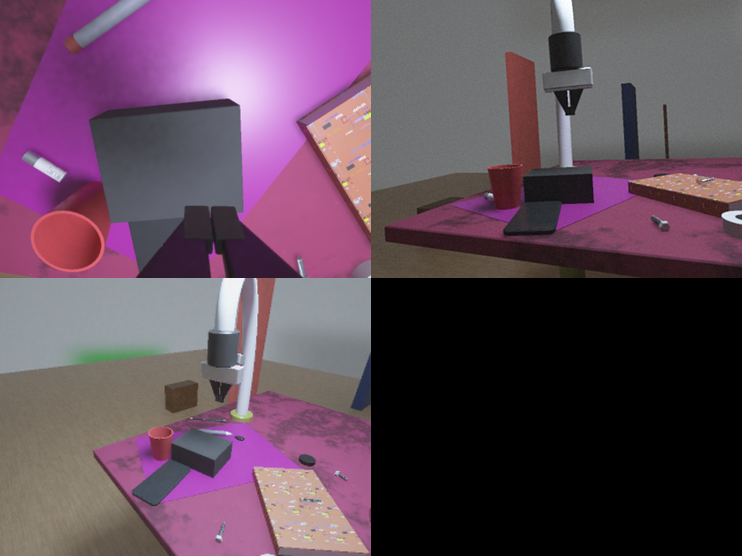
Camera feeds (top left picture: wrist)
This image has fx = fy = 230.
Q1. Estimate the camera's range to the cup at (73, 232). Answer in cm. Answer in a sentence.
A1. I'd estimate 26.8 centimeters.

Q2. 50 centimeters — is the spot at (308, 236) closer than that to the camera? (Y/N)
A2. Y

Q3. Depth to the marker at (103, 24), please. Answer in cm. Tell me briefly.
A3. 23.1 centimeters, roughly.

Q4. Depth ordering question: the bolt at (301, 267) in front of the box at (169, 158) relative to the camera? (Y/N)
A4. N

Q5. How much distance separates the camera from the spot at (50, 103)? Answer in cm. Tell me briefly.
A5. About 26.7 centimeters from the camera.

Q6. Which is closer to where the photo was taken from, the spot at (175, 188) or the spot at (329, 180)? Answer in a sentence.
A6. That's the spot at (175, 188).

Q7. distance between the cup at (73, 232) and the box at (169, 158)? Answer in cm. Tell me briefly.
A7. Around 15.2 centimeters, point to point.

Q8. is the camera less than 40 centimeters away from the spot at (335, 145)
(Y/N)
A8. Y

